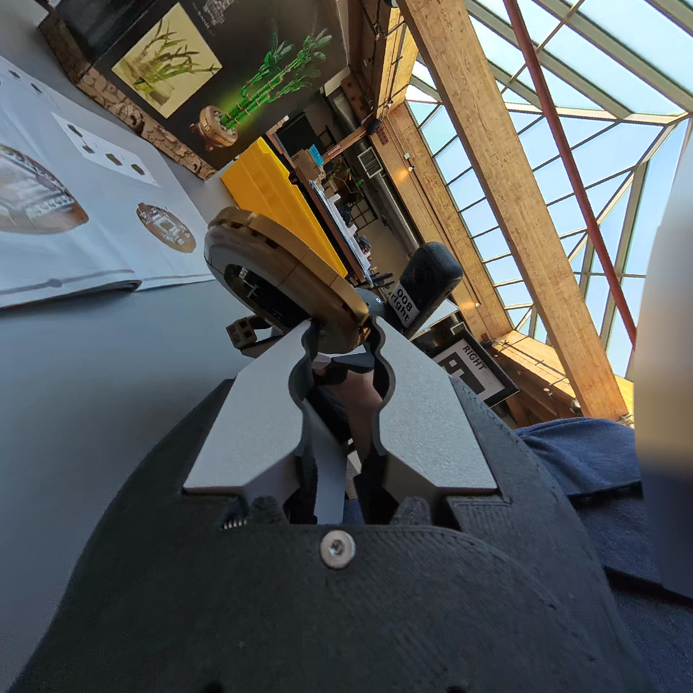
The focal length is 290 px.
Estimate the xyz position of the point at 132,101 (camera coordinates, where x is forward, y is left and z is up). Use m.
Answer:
(0.296, 0.218, 0.249)

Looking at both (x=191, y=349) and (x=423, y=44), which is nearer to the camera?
(x=191, y=349)

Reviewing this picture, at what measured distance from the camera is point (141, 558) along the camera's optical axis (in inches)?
2.07

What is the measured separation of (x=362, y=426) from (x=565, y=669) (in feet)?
1.010

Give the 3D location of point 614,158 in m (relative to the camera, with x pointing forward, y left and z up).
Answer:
(4.867, -4.486, 3.145)

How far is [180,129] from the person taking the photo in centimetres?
34.7

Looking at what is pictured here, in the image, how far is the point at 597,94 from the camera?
15.212ft

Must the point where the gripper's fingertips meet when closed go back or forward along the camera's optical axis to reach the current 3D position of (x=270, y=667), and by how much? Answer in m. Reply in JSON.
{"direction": "back", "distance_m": 0.114}

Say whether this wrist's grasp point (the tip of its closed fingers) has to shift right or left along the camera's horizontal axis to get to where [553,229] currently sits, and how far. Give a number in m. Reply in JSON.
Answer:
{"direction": "right", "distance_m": 2.903}

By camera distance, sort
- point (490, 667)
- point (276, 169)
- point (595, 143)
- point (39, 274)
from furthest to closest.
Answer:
point (595, 143)
point (276, 169)
point (39, 274)
point (490, 667)

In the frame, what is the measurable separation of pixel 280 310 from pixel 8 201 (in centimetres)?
13.8

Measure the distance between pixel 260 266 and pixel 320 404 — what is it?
0.908 ft

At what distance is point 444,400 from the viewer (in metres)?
0.086

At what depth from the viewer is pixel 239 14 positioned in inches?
11.04

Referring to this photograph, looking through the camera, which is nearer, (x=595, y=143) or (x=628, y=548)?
(x=628, y=548)

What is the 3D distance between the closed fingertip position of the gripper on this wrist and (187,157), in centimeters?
39.3

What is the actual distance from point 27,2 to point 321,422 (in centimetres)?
50.1

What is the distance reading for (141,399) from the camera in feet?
0.531

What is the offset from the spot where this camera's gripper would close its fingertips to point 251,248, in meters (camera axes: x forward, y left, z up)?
(-0.034, 0.038, 0.026)

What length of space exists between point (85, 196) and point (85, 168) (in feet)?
0.108

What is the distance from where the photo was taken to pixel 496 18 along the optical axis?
15.036ft

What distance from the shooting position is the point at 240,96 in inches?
13.93

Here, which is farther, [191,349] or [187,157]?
[187,157]

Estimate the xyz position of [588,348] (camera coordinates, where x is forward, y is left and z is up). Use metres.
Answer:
(4.490, -3.743, -0.036)

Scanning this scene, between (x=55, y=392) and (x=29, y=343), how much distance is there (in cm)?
2.4

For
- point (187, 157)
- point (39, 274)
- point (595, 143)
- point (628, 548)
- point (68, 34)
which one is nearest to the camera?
point (39, 274)

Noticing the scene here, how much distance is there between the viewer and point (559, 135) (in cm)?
381.2
